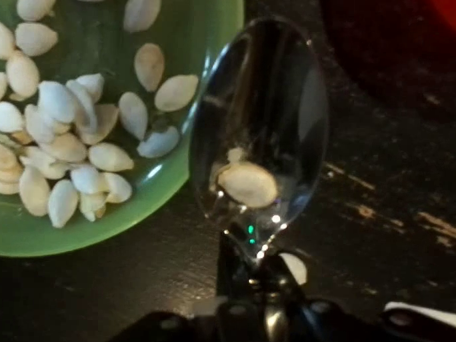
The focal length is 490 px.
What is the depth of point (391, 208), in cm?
22.5
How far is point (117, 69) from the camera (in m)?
0.206
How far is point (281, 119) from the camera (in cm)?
14.0
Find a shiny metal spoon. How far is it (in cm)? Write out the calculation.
Location: (261, 115)
Endpoints: (233, 240), (288, 21)
Apparent size = √((288 − 233)² + (240 − 21)²) = 226 px
Real size ≈ 6.5 cm
Distance = focal length × real size ÷ apparent size = 490 × 6.5 ÷ 226 = 14.1 cm
